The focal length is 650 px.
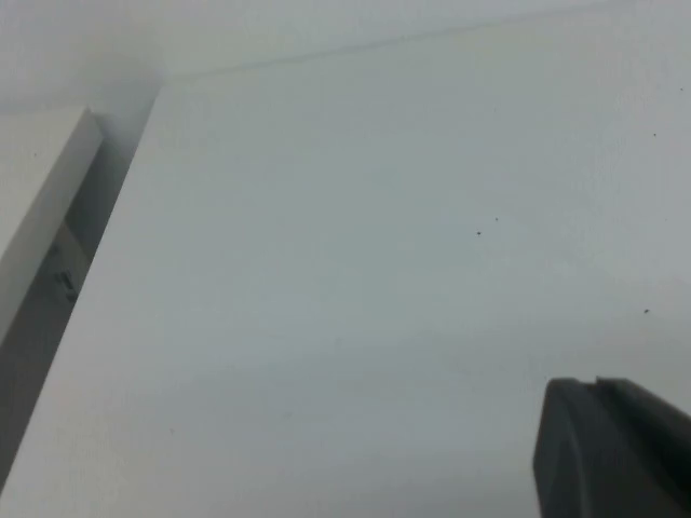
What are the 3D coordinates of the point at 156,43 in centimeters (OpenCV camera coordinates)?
(-15.9, -18.4, 54.8)

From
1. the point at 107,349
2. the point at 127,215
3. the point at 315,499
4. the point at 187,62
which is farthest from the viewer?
the point at 187,62

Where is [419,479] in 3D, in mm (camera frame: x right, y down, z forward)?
(27, 82, 251)

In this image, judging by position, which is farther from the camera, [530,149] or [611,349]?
[530,149]

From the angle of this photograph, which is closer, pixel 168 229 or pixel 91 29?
pixel 168 229

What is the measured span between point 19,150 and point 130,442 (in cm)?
34.9

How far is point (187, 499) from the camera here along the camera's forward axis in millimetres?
267

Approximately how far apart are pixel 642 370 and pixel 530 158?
167 mm

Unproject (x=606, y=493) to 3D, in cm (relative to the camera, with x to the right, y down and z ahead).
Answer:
(3.1, 2.7, 7.9)

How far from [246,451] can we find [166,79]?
396 mm

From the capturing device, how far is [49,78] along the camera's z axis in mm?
564

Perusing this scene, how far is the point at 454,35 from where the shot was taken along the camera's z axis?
1.779 feet

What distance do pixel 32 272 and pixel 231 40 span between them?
9.67 inches

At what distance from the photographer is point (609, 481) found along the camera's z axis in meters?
0.082

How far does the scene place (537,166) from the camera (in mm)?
385

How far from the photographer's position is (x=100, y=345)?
348 mm

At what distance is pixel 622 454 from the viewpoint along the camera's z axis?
0.287ft

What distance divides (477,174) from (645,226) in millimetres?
101

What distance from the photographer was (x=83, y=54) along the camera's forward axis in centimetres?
55.0

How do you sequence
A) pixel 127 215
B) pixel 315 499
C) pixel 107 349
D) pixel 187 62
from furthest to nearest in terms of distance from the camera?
pixel 187 62, pixel 127 215, pixel 107 349, pixel 315 499

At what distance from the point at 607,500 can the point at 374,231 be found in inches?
11.71

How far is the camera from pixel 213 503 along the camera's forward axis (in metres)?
0.263

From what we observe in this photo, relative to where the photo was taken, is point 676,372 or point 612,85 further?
point 612,85
